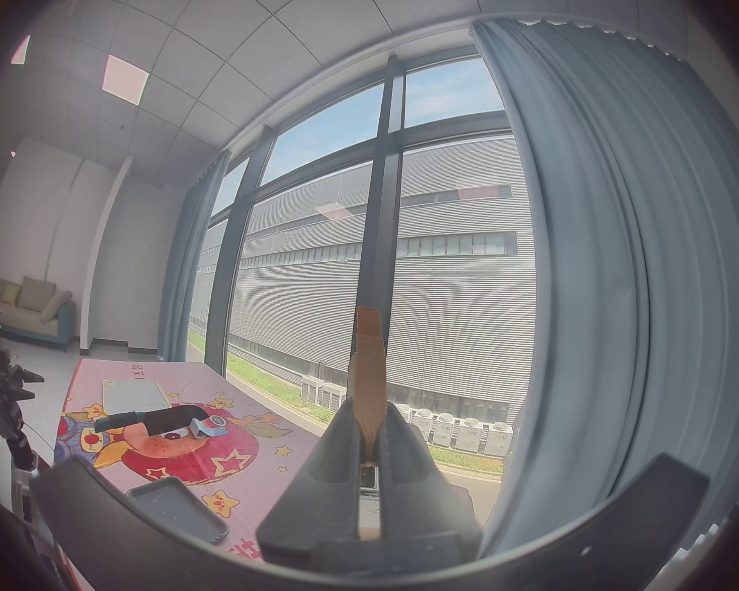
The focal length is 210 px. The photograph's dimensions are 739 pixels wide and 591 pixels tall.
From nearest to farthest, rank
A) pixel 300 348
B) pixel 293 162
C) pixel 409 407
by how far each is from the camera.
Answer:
pixel 409 407 < pixel 300 348 < pixel 293 162

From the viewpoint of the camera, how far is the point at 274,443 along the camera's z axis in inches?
16.69

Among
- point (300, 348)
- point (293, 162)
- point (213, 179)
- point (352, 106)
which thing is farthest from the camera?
point (213, 179)

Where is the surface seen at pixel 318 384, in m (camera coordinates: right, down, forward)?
(-0.251, 0.440, 0.989)

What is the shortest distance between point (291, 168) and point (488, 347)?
1.773 metres

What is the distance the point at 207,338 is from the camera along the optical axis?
1.450m

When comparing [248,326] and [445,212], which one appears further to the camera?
[248,326]

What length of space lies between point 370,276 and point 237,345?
4.289 feet

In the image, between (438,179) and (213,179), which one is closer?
(438,179)

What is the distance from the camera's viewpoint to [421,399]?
0.745 metres

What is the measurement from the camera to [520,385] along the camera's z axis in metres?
0.581

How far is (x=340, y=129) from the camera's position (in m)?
1.260

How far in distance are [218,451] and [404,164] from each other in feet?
4.137

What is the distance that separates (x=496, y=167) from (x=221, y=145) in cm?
294.4

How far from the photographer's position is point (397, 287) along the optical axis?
2.849 feet

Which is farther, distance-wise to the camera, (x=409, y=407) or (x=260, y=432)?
(x=409, y=407)

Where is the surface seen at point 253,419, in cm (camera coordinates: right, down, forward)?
(-33.1, 35.4, 50.9)

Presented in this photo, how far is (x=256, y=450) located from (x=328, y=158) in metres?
1.407

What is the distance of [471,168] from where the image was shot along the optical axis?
2.512 ft

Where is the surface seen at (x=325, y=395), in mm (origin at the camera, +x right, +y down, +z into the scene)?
(-214, 484, 959)

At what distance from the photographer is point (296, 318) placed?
1.136 m

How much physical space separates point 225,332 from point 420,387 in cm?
163.8

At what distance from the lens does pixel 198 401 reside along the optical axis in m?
0.507
